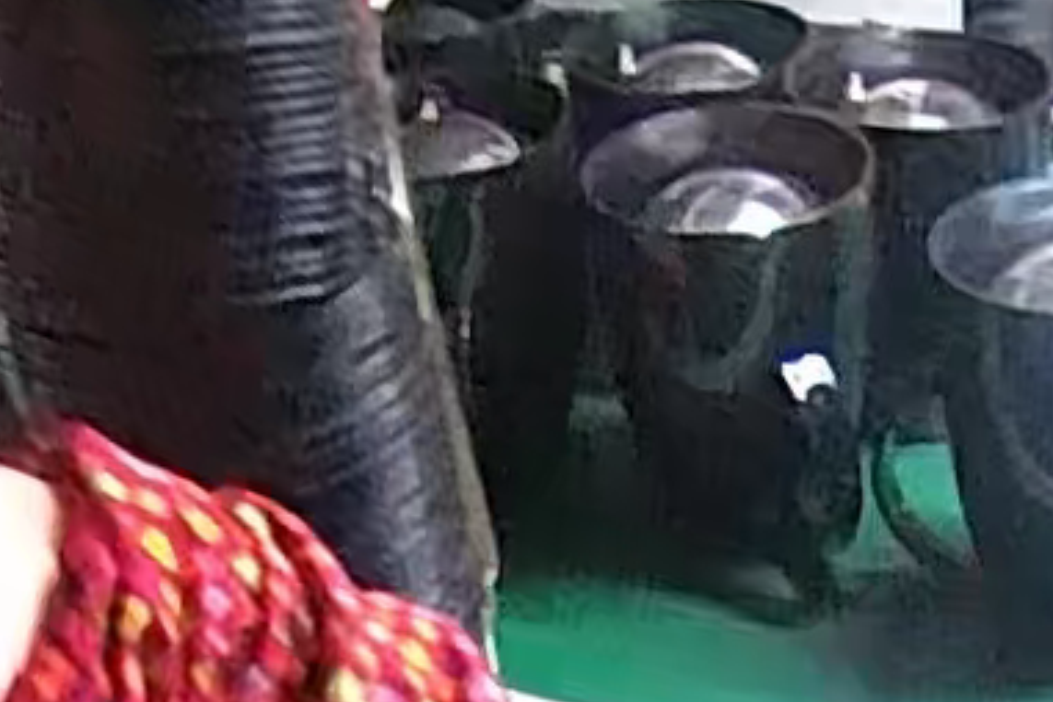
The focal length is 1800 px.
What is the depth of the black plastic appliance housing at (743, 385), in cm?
83.0
